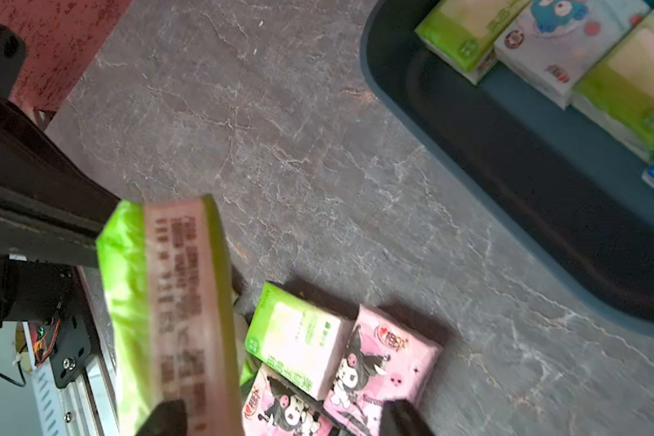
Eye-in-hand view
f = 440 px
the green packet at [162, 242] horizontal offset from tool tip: 2.6 cm to the left
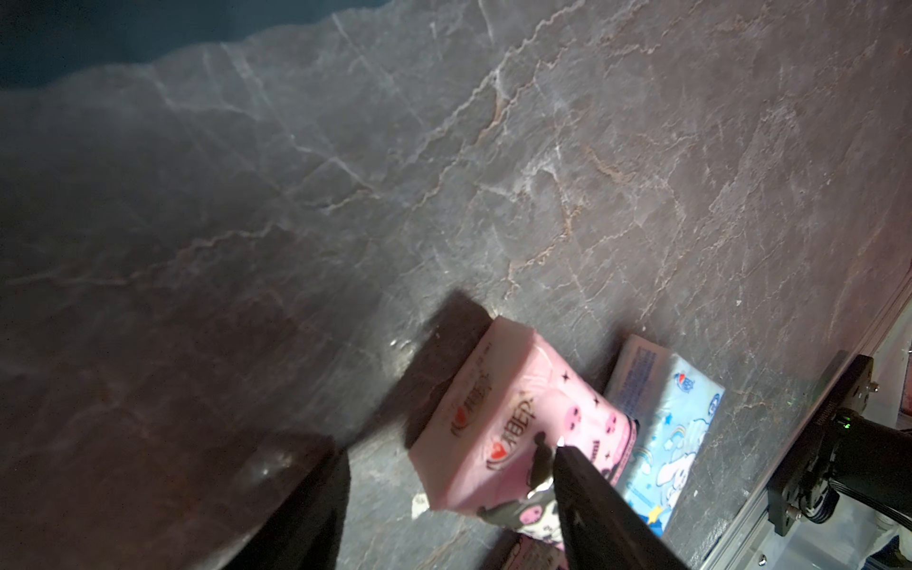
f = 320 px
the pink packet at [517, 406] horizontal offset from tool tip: 1.8 cm to the right
